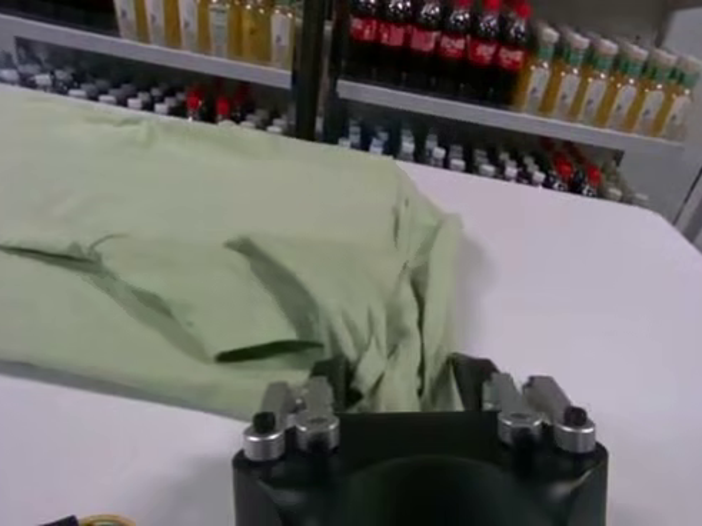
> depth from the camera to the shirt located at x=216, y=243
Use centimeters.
31.3 centimeters
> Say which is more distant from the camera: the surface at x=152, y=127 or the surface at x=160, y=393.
the surface at x=152, y=127
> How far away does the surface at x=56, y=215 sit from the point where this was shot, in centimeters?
32.2 centimeters
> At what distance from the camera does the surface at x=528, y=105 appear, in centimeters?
113.5 centimeters
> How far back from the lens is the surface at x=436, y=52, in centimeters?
111.6 centimeters
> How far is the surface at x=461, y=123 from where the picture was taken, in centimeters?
140.2 centimeters
